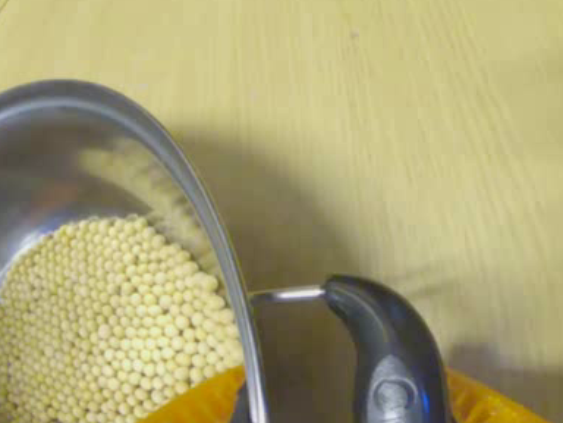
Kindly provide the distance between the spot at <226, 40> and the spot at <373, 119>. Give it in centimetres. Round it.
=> 10 cm.
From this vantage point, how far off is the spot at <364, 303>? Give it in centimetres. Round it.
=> 9 cm.
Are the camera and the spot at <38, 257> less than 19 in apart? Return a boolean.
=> True
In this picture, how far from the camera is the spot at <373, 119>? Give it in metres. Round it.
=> 0.17 m.
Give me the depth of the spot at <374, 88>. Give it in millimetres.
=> 176 mm.
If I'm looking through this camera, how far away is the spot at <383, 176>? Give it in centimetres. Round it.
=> 16 cm.
